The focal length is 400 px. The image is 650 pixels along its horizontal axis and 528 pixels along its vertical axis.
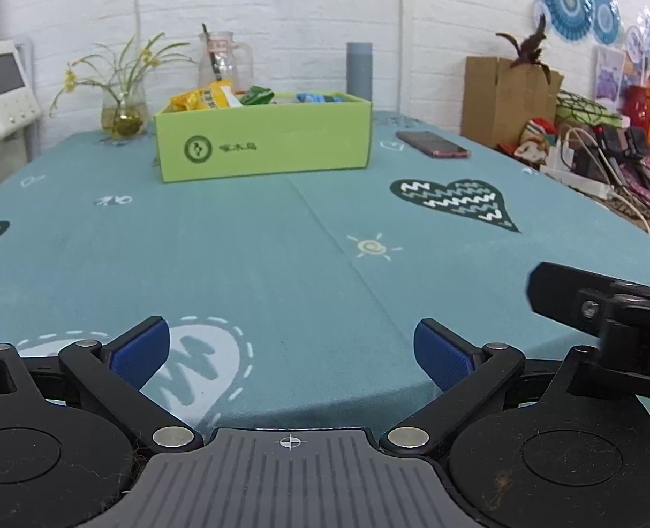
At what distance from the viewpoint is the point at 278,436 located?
0.211 ft

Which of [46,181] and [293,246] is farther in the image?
[46,181]

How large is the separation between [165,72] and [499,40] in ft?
3.185

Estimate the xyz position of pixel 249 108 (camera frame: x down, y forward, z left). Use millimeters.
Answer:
(-191, 459, 92)

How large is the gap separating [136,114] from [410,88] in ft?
2.362

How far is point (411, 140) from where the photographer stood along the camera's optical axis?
66.5 centimetres

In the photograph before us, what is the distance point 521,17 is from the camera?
3.187 feet

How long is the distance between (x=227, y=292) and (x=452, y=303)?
16.3cm

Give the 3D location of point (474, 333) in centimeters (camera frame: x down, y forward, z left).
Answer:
(4.7, 24.9, -9.9)

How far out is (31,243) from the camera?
0.337 meters

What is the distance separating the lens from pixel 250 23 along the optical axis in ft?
2.698

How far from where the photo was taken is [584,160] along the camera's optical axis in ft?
2.459

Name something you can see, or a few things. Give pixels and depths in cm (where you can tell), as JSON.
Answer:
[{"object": "green cardboard box", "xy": [263, 144], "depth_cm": 48.5}, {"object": "flower vase", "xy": [121, 112], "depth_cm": 71.6}, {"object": "teal tablecloth", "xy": [234, 267], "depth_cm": 31.3}, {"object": "grey bottle", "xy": [360, 71], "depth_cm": 80.2}, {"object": "phone", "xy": [433, 144], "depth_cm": 65.2}, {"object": "glass jug", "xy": [223, 58]}]

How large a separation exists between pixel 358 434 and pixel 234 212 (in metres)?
0.360

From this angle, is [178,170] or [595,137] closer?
[178,170]

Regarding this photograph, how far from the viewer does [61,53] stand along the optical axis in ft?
2.317

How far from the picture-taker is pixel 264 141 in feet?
1.589

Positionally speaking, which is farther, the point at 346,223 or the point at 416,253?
the point at 346,223
